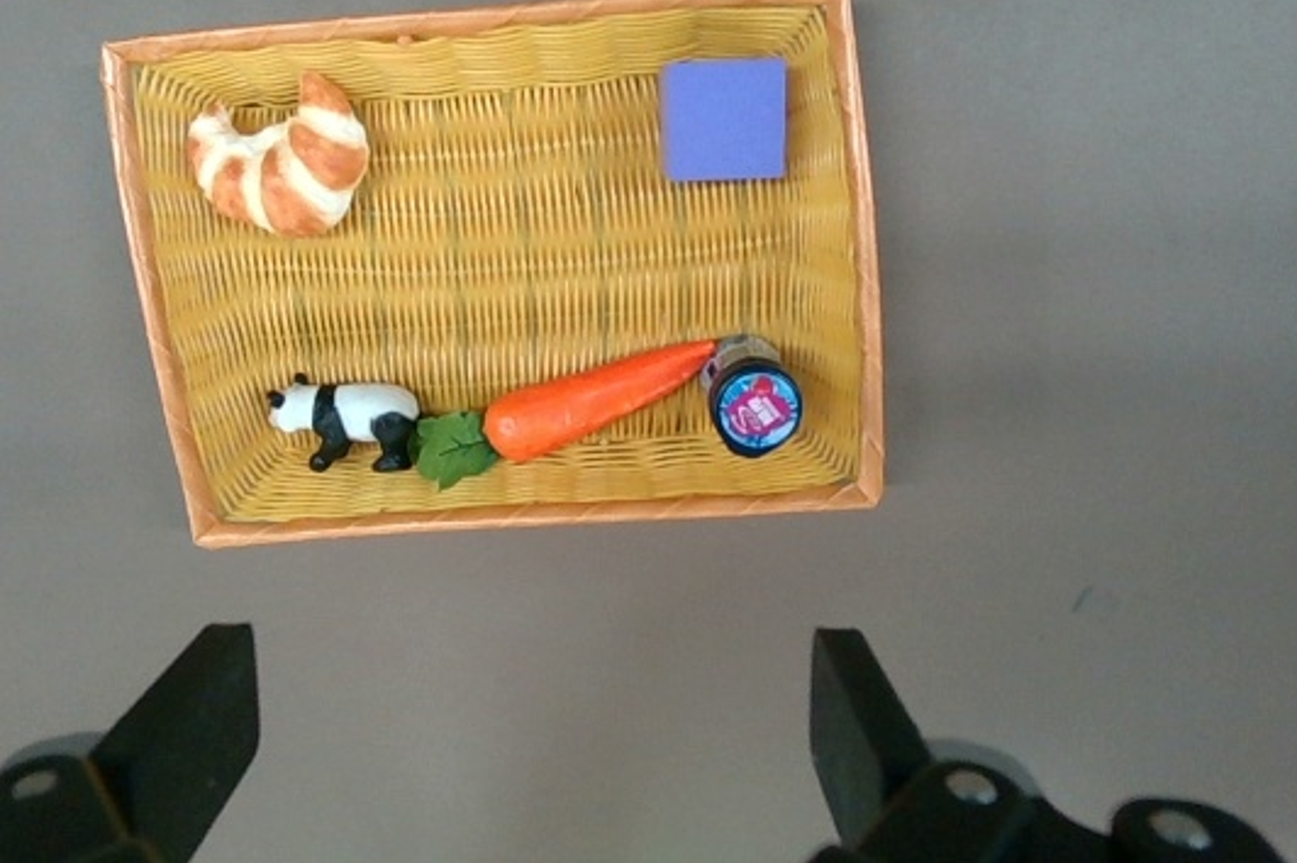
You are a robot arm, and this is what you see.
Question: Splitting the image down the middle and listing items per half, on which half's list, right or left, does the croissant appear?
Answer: left

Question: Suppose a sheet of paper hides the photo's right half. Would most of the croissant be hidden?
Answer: no

